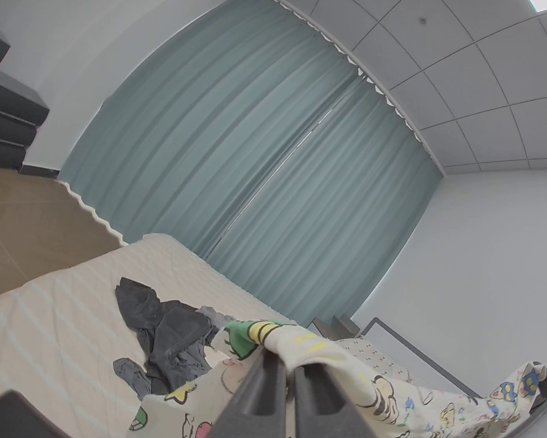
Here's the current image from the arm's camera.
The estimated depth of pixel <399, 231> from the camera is 204 cm.
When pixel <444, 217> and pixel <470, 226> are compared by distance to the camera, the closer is pixel <470, 226>.
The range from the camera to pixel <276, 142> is 171 cm.
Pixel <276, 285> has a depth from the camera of 180 cm.
